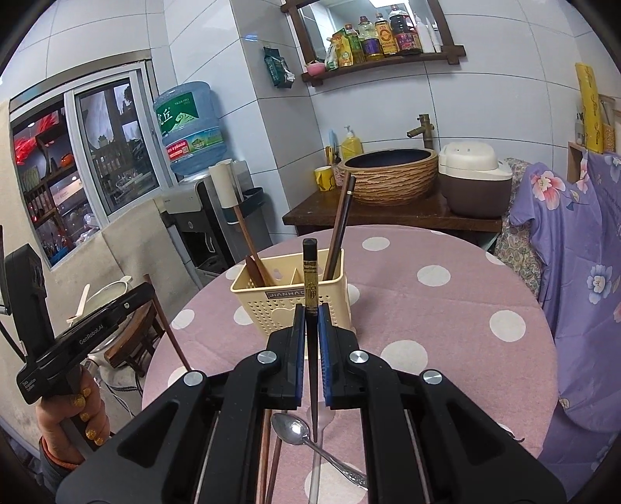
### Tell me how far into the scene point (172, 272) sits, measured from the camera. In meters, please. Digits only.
1.045

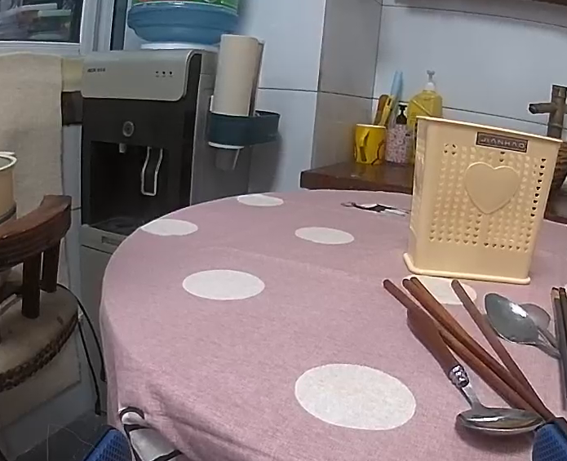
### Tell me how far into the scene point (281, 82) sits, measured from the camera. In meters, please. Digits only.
1.186

